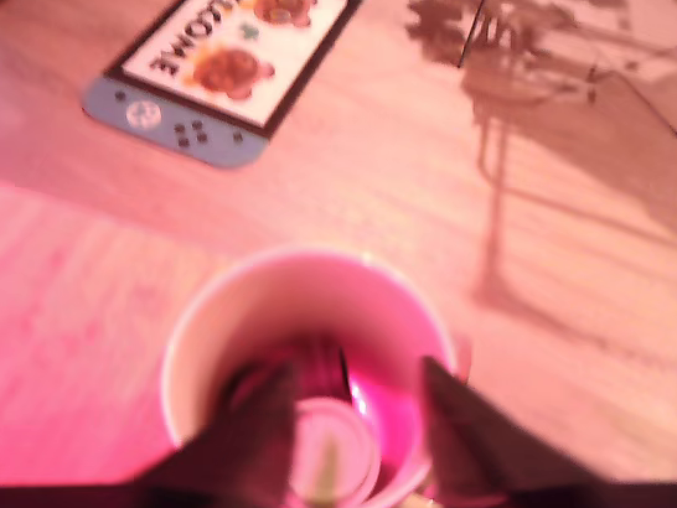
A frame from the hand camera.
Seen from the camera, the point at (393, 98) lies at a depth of 139.8 centimeters.
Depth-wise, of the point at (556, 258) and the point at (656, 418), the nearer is the point at (656, 418).
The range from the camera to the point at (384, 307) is 18.2 centimeters.
